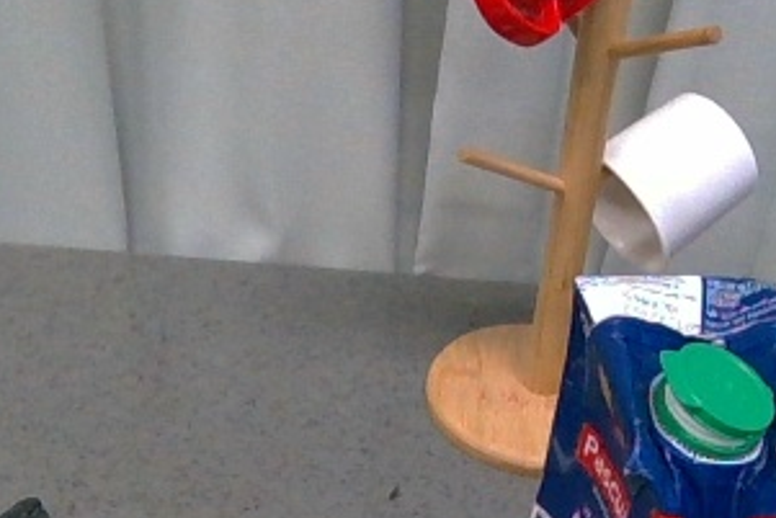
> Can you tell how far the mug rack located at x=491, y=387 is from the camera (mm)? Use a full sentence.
The mug rack located at x=491, y=387 has a depth from the camera of 589 mm.
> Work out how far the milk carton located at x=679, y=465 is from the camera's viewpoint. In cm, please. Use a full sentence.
The camera is separated from the milk carton located at x=679, y=465 by 27.2 cm.
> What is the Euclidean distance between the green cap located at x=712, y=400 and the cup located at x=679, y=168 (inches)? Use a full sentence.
The segment joining the green cap located at x=712, y=400 and the cup located at x=679, y=168 has a length of 10.4 in.
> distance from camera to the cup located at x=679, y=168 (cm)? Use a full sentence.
From the viewpoint of this photo, the cup located at x=679, y=168 is 50.6 cm away.
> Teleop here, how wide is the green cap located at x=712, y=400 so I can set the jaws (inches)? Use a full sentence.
The width across the green cap located at x=712, y=400 works out to 1.2 in.
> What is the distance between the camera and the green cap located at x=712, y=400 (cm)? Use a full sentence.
The distance from the camera to the green cap located at x=712, y=400 is 27.1 cm.
